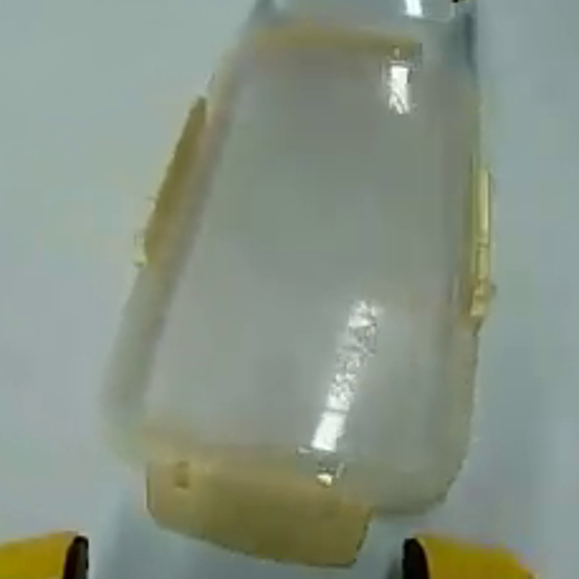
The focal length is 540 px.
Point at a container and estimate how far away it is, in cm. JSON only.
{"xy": [292, 383], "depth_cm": 16.0}
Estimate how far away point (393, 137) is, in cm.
19.6
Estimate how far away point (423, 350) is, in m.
0.158
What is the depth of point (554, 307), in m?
0.158
